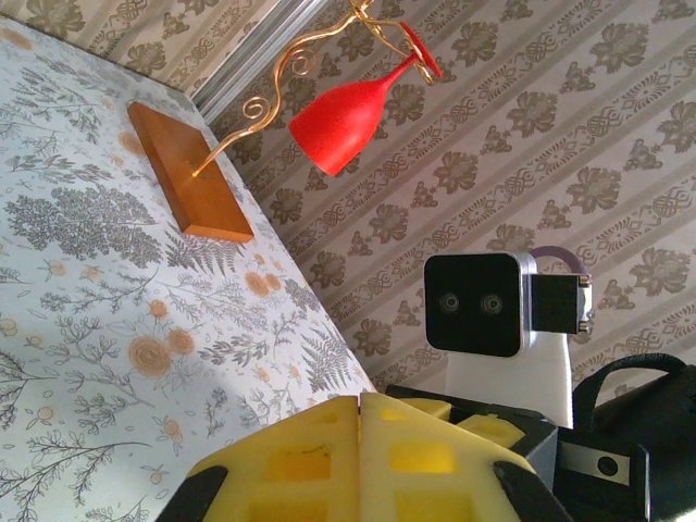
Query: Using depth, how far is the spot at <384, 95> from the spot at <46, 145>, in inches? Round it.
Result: About 14 in.
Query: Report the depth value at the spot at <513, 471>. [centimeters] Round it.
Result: About 6 cm.
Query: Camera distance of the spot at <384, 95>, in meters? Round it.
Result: About 0.48 m.
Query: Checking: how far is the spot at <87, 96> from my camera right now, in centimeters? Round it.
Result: About 52 cm.
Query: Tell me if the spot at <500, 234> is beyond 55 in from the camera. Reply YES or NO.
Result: NO.
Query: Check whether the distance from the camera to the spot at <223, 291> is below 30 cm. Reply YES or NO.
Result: NO.
